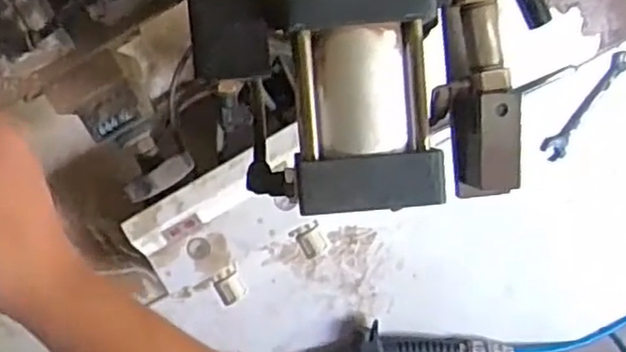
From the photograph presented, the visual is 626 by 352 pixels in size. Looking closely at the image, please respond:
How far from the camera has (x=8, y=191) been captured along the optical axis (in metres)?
0.32

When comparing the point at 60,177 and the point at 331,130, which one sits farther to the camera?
the point at 60,177

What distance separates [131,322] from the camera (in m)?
0.32

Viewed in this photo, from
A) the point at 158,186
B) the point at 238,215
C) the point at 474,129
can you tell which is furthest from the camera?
the point at 238,215

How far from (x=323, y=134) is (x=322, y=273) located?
15.96 inches

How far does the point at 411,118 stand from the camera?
1.123 ft

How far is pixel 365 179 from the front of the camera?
0.33 meters

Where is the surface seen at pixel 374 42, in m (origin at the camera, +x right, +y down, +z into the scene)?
(0.030, -0.066, 0.333)

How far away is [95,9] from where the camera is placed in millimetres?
413

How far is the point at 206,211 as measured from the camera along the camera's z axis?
63.0 cm

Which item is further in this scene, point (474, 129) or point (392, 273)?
point (392, 273)

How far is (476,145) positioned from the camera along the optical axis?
0.43 meters

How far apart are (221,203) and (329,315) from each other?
0.20 meters

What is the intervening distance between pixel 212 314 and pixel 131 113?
0.30 m

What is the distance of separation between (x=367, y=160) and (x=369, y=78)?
0.04 metres

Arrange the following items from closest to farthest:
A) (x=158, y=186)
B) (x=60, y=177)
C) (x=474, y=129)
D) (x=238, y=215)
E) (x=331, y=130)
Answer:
(x=331, y=130), (x=474, y=129), (x=158, y=186), (x=238, y=215), (x=60, y=177)

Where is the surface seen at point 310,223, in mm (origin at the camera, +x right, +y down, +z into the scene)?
(-3, 48, 659)

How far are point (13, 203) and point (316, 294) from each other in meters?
0.46

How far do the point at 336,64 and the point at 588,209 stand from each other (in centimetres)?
54.8

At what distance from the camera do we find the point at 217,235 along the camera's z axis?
0.64 meters

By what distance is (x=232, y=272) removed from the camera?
2.187 feet

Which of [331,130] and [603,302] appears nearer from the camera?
[331,130]

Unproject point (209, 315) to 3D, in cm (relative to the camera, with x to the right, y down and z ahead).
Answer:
(-11.7, 15.8, 73.0)
